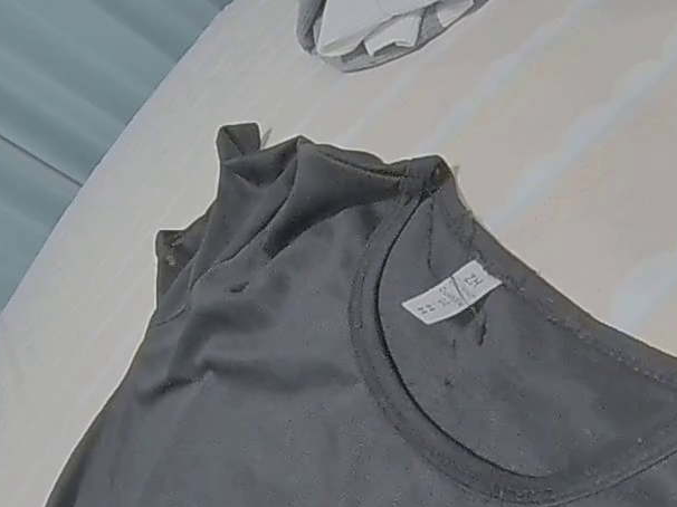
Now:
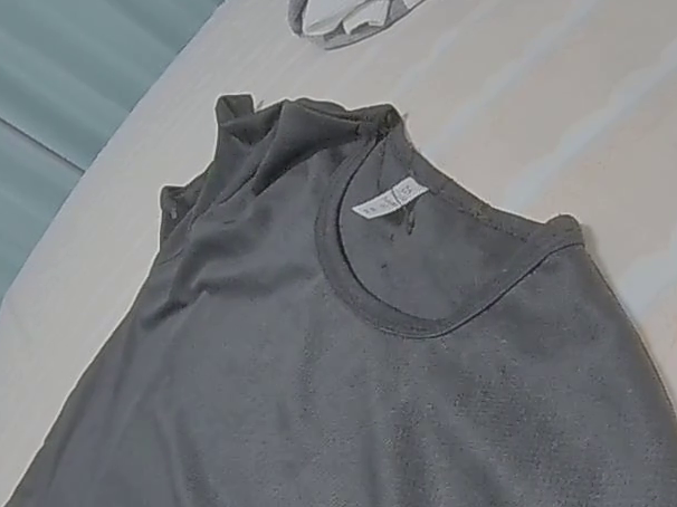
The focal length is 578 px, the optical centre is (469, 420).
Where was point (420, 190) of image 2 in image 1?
[491, 283]
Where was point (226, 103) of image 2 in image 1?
[228, 134]
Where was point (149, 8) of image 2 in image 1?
[147, 16]
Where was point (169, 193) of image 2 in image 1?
[165, 238]
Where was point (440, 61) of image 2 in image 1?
[497, 99]
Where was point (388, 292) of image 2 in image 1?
[457, 423]
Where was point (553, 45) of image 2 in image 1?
[653, 89]
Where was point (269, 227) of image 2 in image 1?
[288, 301]
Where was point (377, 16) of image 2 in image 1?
[406, 35]
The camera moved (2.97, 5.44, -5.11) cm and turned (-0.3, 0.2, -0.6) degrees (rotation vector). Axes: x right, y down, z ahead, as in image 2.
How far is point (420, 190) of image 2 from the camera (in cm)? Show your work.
Same point in image 1: (491, 283)
Lens distortion: too large to triangulate
Depth ≈ 25.3 cm
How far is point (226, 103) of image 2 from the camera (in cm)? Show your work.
Same point in image 1: (228, 134)
Lens distortion: too large to triangulate
Depth ≈ 42.8 cm
